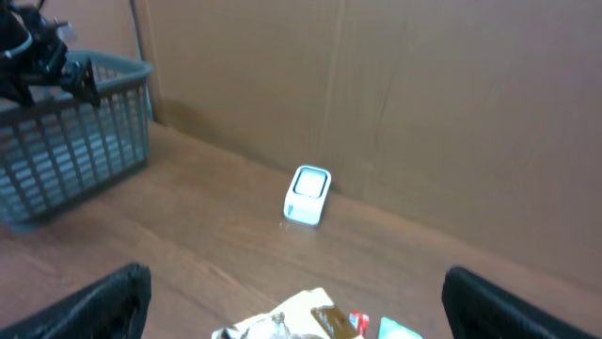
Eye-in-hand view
Horizontal position check: is the small red packet right or left of the dark grey slatted basket seen at (73,145) in the image? Answer in JSON.
Answer:
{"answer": "right"}
To get to the white barcode scanner in this view, which way must the dark grey slatted basket seen at (73,145) slide, left or right? Answer in JSON.
Answer:
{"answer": "right"}
When the white barcode scanner is moved to the small red packet, is the motion up or down in the image? Answer in JSON.
Answer:
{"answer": "down"}
